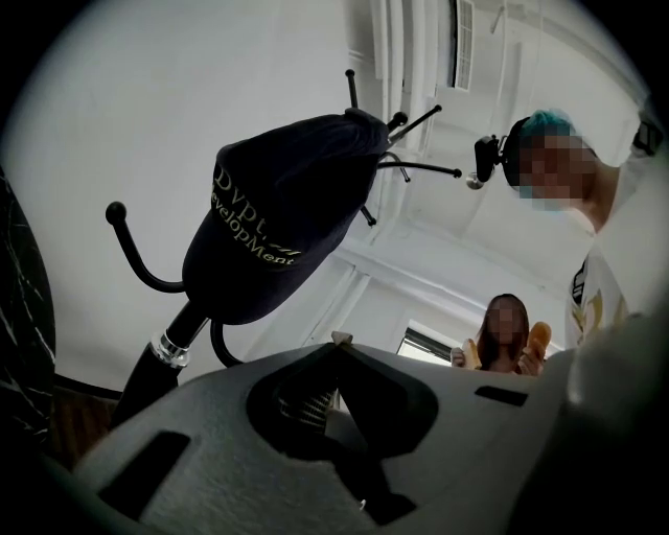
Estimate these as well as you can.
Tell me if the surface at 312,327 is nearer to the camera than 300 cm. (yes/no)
yes
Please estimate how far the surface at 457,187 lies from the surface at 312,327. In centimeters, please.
Straight line: 229.6 cm.
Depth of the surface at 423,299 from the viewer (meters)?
The surface at 423,299 sits about 1.425 m away.
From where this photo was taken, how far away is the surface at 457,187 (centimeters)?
It's about 151.7 cm away.
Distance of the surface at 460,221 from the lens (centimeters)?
That's 175.0 cm.
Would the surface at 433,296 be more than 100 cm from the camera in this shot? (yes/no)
yes
